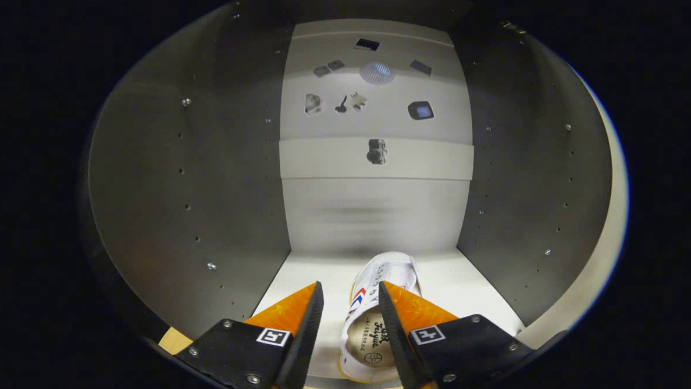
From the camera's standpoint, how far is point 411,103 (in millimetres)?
265

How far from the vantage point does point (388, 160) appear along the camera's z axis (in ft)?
0.94

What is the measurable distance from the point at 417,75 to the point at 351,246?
0.37 m

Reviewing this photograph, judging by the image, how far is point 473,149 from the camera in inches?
10.59

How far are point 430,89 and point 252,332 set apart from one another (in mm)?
395

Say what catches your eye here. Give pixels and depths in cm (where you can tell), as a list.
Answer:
- shoe (375, 314)
- cabinet (474, 285): 20.6 cm
- square black-and-white coded marker (273, 336): 5.9 cm

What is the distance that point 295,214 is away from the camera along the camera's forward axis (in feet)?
1.04

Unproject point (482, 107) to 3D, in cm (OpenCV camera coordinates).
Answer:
(22.2, -17.1, 22.0)

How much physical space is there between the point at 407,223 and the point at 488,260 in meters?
0.16

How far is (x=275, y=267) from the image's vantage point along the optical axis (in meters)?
0.27

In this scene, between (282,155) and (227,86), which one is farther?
(282,155)

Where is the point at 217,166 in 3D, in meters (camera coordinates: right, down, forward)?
(-0.121, -0.033, 0.149)

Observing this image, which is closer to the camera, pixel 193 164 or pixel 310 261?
pixel 193 164

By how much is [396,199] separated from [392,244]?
96 millimetres

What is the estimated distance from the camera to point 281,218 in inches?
11.95

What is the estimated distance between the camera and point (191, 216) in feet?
0.38

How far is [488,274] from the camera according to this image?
205 millimetres

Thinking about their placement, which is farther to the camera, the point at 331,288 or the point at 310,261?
the point at 310,261
